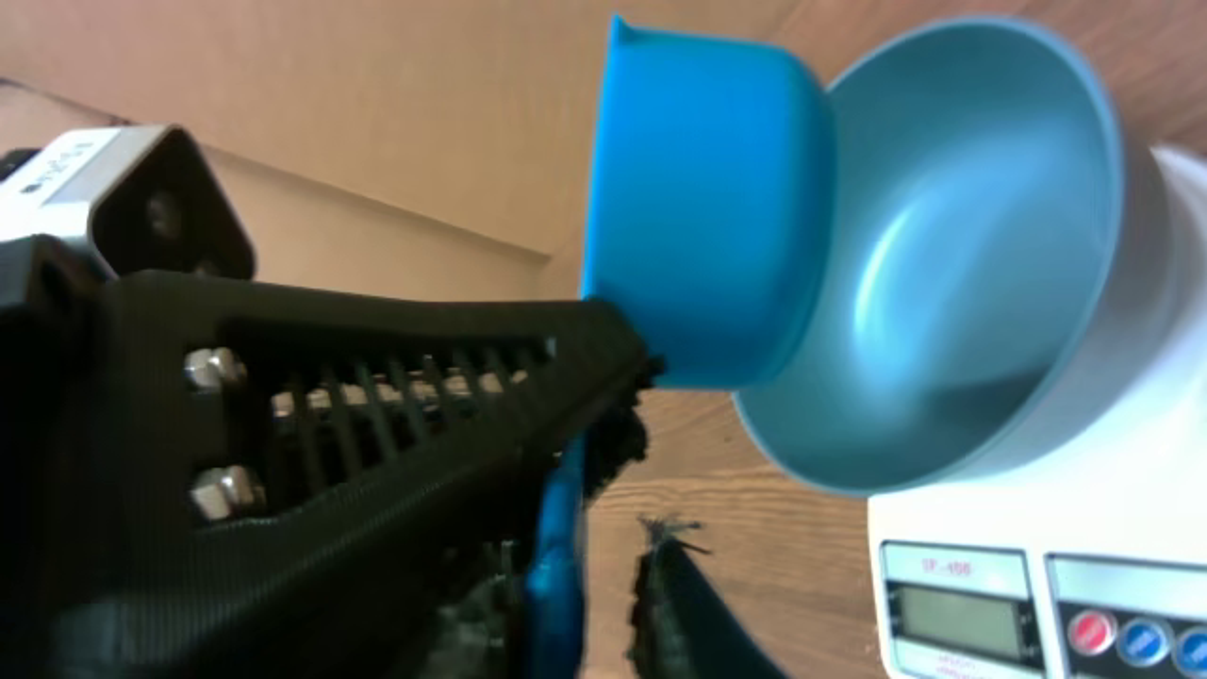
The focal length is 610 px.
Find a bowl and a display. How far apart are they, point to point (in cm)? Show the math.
Bowl: pixel (710, 210), depth ≈ 10.3 cm
Display: pixel (966, 621), depth ≈ 23.8 cm
Gap in the image plane ≈ 18.3 cm
Depth gap = 23.8 - 10.3 = 13.5 cm
Distance = √(gap in the image plane² + depth gap²) = √(18.3² + 13.5²) = 22.7 cm
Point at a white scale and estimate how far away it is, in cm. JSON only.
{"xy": [1041, 559], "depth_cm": 21.6}
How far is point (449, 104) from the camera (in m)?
0.64
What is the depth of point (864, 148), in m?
0.26
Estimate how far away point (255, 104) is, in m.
0.67
